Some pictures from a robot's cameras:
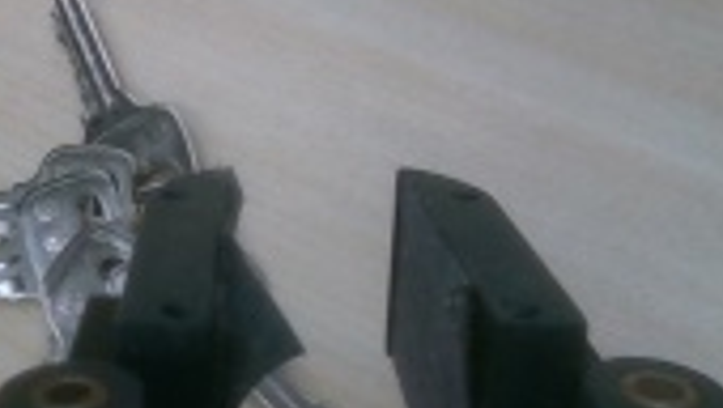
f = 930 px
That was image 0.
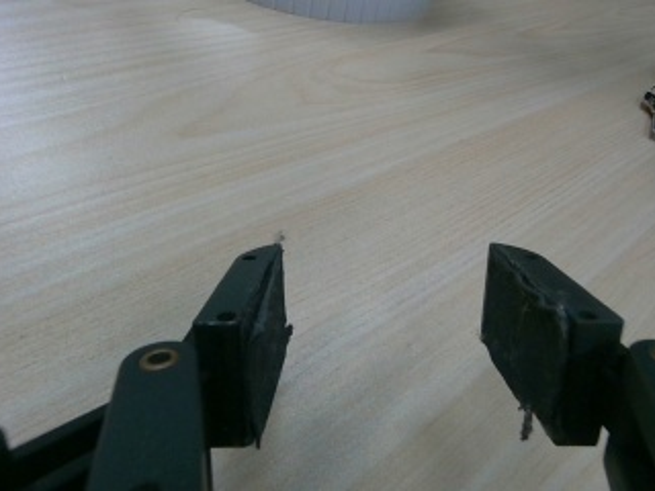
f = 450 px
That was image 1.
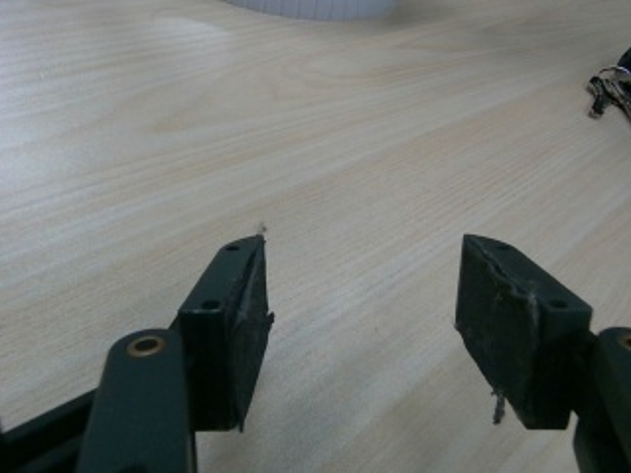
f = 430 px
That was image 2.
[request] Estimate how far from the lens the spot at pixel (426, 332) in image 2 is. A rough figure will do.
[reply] Approx. 130 millimetres
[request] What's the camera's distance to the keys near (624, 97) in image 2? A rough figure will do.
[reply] Approx. 262 millimetres
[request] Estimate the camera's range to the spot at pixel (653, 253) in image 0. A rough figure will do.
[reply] Approx. 150 millimetres
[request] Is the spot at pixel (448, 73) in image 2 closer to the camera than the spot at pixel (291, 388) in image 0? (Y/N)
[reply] N
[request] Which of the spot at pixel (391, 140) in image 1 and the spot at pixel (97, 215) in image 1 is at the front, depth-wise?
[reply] The spot at pixel (97, 215) in image 1
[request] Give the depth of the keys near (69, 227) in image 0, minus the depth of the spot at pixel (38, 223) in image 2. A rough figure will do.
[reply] 24 millimetres
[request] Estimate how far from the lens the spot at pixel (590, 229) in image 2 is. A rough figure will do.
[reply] Approx. 178 millimetres
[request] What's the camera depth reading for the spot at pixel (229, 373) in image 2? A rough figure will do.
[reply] Approx. 71 millimetres
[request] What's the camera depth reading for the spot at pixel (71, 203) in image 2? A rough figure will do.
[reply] Approx. 141 millimetres
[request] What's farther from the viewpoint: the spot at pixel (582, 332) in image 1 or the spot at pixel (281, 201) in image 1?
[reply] The spot at pixel (281, 201) in image 1
